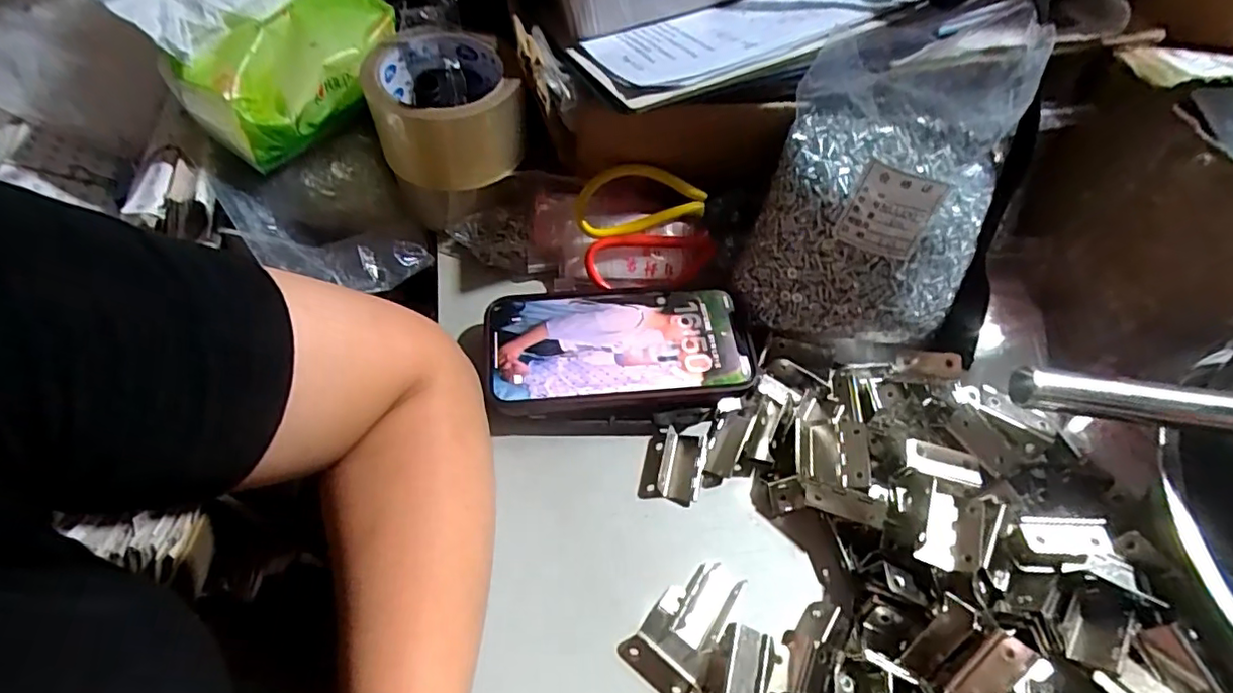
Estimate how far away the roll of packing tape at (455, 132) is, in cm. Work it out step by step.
Edges: (362, 91), (524, 91)
True size parallel to the image plane ≈ 10.5 cm
Apparent size = 524 - 362 = 162 px
Focal length ≈ 600 px
Depth = focal length · true size / apparent size = 600 · 10.5 / 162 = 38.9 cm
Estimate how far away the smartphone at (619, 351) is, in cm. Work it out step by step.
Edges: (487, 358), (753, 350)
True size parallel to the image plane ≈ 16.3 cm
Apparent size = √((753 - 487)² + (358 - 350)²) = 266 px
Depth = focal length · true size / apparent size = 600 · 16.3 / 266 = 36.8 cm
